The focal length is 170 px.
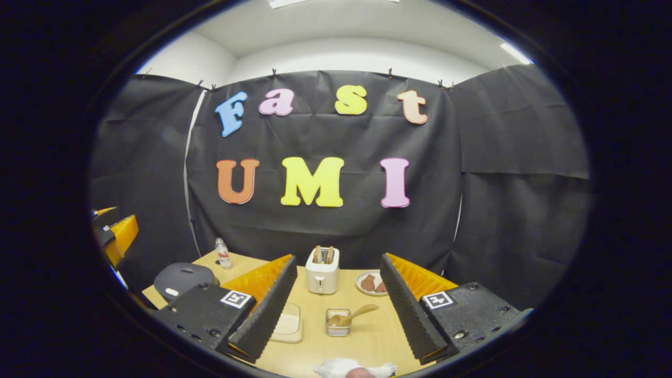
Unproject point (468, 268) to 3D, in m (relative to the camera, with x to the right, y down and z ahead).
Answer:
(0.765, 0.508, 0.683)

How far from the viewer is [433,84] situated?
2.983 feet

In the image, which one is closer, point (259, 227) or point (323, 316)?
point (323, 316)

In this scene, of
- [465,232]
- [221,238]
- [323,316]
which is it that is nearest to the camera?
[323,316]

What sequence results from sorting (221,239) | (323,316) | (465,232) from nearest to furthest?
(323,316)
(221,239)
(465,232)

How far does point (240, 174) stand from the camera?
935 millimetres

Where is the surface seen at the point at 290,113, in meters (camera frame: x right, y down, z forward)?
(-0.306, -0.566, 0.936)

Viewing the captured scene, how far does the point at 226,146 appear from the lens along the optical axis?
0.93 metres

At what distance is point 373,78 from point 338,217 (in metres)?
1.10

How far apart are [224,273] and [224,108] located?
125.6 cm

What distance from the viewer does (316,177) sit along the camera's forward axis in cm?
94.8

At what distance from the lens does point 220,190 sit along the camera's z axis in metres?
0.93

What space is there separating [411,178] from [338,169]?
0.42m

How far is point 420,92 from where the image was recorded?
91.9 cm

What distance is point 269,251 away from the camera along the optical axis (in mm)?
944

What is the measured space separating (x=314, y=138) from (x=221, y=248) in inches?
33.90

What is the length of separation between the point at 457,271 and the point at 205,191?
176.5 cm

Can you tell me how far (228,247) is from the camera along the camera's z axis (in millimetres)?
940

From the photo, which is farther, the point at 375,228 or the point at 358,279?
the point at 375,228

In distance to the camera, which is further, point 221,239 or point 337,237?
point 337,237

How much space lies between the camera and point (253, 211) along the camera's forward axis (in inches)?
37.17

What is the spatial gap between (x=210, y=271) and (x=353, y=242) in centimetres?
75.4

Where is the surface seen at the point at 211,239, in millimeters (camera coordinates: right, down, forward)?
(-918, 378, 923)
